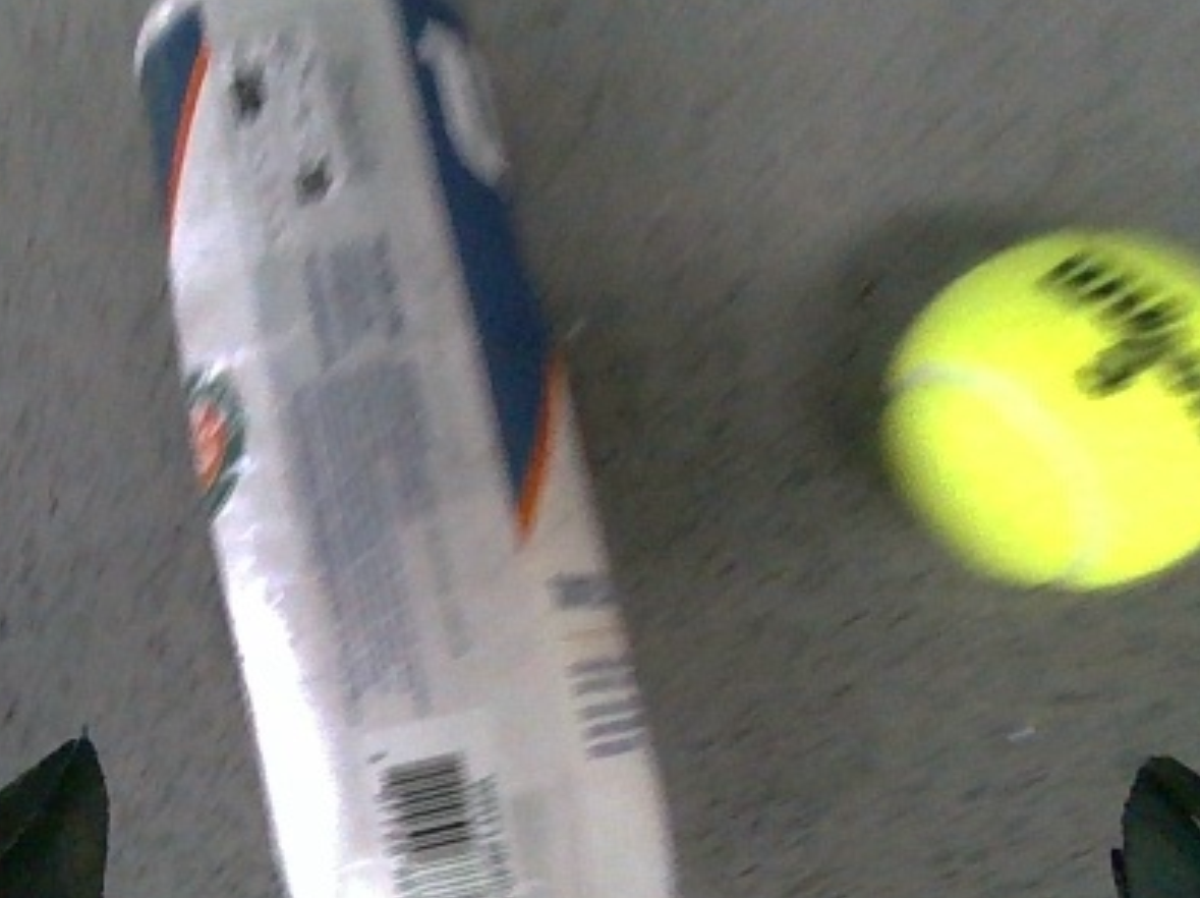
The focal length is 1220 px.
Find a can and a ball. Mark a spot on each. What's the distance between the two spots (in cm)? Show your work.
Can: pixel (465, 801), depth ≈ 20.3 cm
Ball: pixel (1088, 404), depth ≈ 19.1 cm
Gap in the image plane ≈ 11.8 cm
Depth gap = 20.3 - 19.1 = 1.2 cm
Straight-line distance = √(gap in the image plane² + depth gap²) = √(11.8² + 1.2²) = 11.9 cm
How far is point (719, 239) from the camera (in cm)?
27.5
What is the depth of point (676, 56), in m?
0.286
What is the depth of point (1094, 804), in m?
0.244
